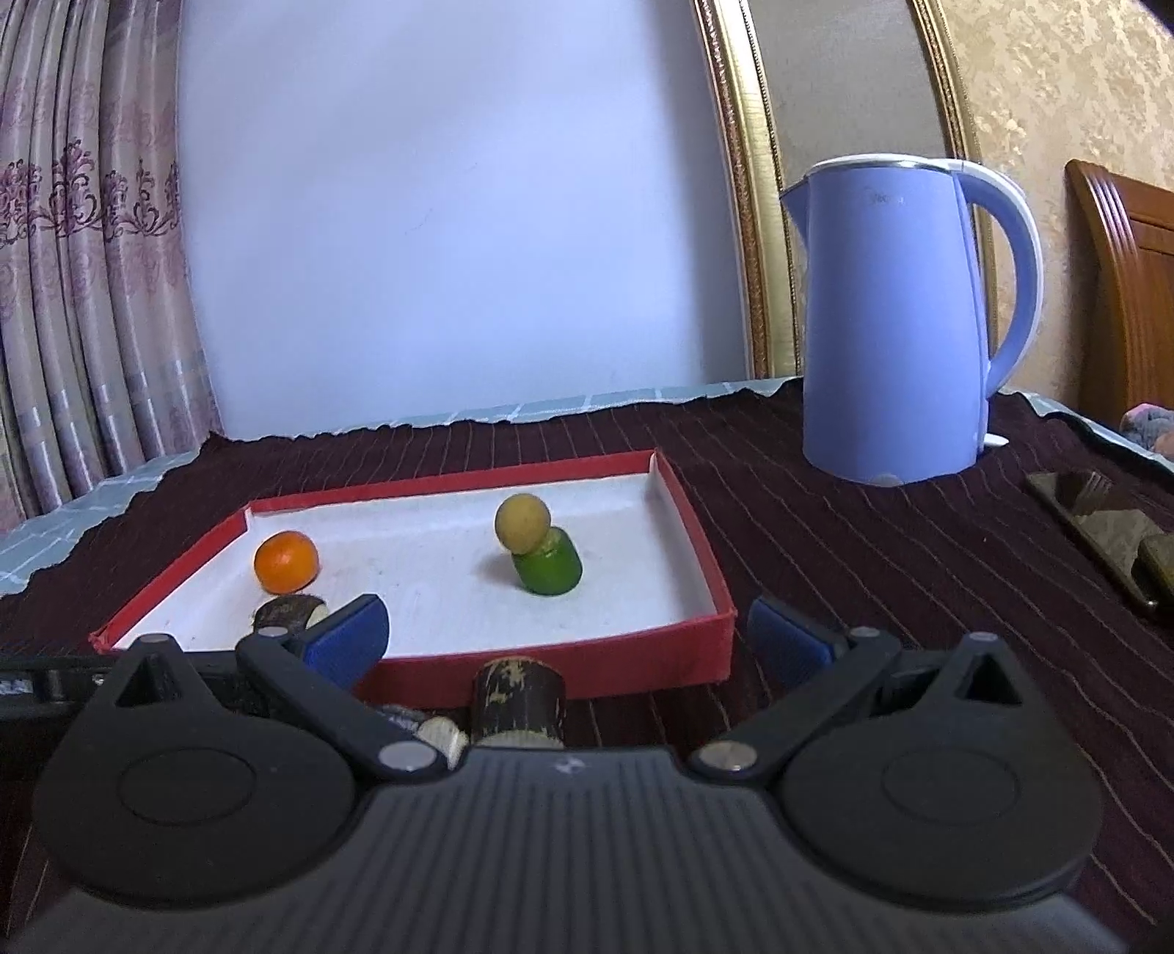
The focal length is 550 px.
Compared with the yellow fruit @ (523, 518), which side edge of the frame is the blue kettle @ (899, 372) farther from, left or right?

Left.

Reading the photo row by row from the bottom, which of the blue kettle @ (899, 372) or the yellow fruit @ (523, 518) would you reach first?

The yellow fruit.

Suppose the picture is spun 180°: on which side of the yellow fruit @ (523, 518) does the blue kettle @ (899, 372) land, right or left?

Left.

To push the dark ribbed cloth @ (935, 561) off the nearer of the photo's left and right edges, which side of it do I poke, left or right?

Left.

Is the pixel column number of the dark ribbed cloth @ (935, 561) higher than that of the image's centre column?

Yes.

